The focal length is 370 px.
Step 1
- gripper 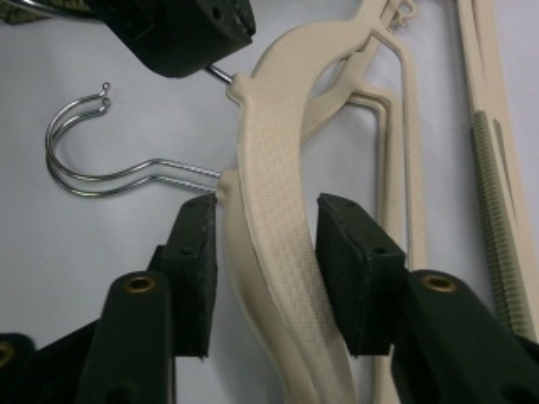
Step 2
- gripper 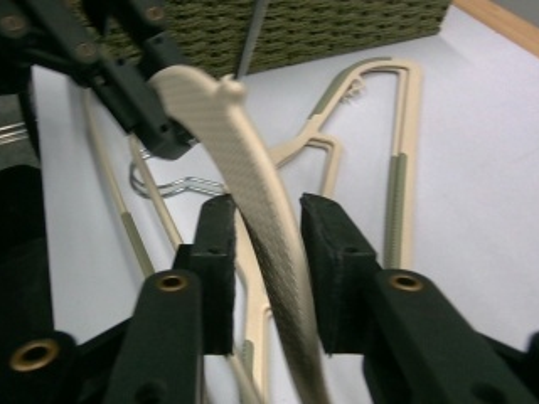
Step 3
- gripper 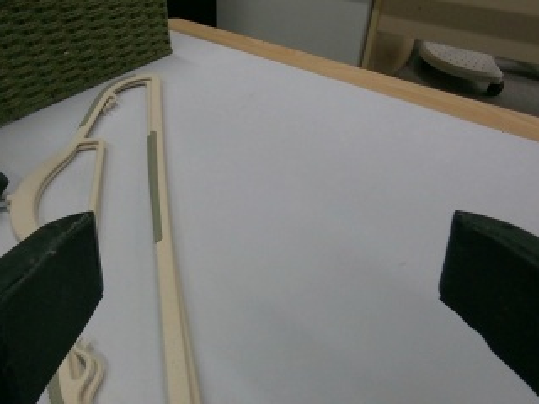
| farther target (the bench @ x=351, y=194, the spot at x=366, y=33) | spot at x=366, y=33 |
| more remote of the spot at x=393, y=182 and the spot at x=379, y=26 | spot at x=379, y=26 |
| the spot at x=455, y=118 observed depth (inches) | 15.8 |
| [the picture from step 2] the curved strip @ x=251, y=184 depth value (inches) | 3.4 |
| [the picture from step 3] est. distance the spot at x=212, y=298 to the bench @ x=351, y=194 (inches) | 5.7 |
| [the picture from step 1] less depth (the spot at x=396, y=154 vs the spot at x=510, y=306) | spot at x=510, y=306 |
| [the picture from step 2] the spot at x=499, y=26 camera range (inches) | 18.6 |
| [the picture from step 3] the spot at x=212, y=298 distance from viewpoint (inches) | 9.2 |
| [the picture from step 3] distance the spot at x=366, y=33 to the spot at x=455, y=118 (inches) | 46.3 |
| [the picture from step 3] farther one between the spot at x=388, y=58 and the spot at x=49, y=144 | spot at x=388, y=58 |
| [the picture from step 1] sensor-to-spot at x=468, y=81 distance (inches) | 8.6 |
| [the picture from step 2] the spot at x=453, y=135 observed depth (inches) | 12.8 |
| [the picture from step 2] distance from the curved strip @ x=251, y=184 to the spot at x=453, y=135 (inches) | 11.4 |
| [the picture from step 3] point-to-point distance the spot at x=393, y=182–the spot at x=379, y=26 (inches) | 51.1 |
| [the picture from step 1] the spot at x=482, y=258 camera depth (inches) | 6.4 |
